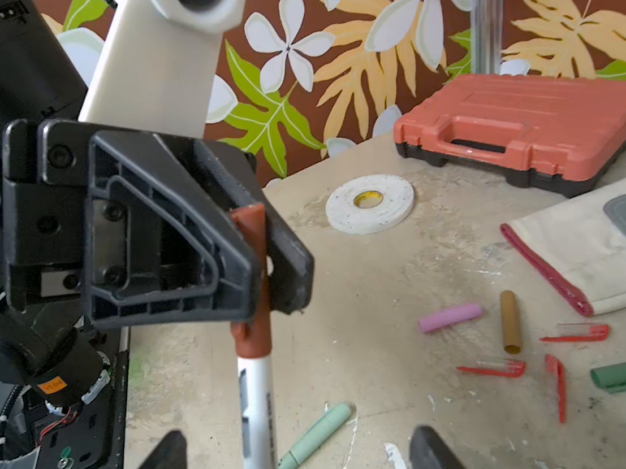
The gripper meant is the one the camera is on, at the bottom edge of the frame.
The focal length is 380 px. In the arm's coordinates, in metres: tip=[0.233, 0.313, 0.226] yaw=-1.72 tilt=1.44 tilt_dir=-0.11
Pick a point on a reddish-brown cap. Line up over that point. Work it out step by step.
Reddish-brown cap: pixel (252, 344)
Spot straight below the gripper: below the picture
Gap right in the picture ≈ -0.008 m
Gap up in the picture ≈ 0.021 m
Picture right, in the arm's axes = (cos(yaw), sin(yaw)) = (cos(-1.72), sin(-1.72)) = (-0.149, -0.989)
Picture up, in the arm's axes = (-sin(yaw), cos(yaw)) = (0.989, -0.149)
Move = gap right * picture right + gap up * picture up = -0.008 * (-0.149, -0.989) + 0.021 * (0.989, -0.149) = (0.022, 0.005) m
Target = tip + move = (0.233, 0.313) + (0.022, 0.005) = (0.255, 0.318) m
Length of the move = sqrt(0.022^2 + 0.005^2) = 0.023 m
Lined up already (within 0.02 m)? 0.023 >= 0.02, so no
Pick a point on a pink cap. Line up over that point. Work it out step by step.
Pink cap: pixel (450, 318)
Spot straight below the gripper: below the picture
Gap right in the picture ≈ 0.095 m
Gap up in the picture ≈ 0.200 m
Picture right, in the arm's axes = (cos(yaw), sin(yaw)) = (cos(-1.72), sin(-1.72)) = (-0.149, -0.989)
Picture up, in the arm's axes = (-sin(yaw), cos(yaw)) = (0.989, -0.149)
Move = gap right * picture right + gap up * picture up = 0.095 * (-0.149, -0.989) + 0.200 * (0.989, -0.149) = (0.184, -0.124) m
Target = tip + move = (0.233, 0.313) + (0.184, -0.124) = (0.417, 0.189) m
Length of the move = sqrt(0.184^2 + (-0.124)^2) = 0.222 m
Lined up already (within 0.02 m)? 0.222 >= 0.02, so no
